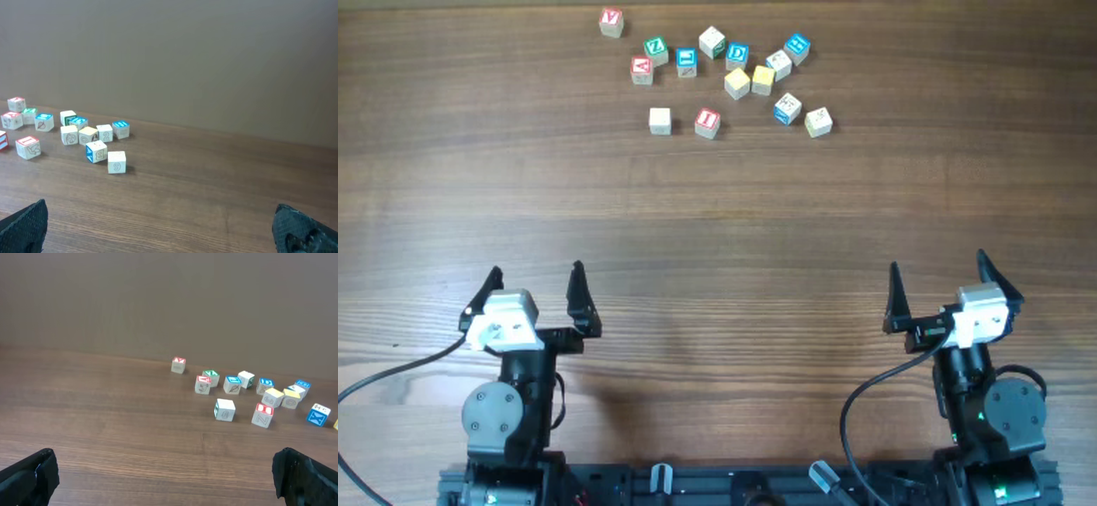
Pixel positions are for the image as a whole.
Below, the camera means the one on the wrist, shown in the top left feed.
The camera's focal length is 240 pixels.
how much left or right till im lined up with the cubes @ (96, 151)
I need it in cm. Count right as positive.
-11.9
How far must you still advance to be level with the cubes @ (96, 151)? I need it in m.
0.302
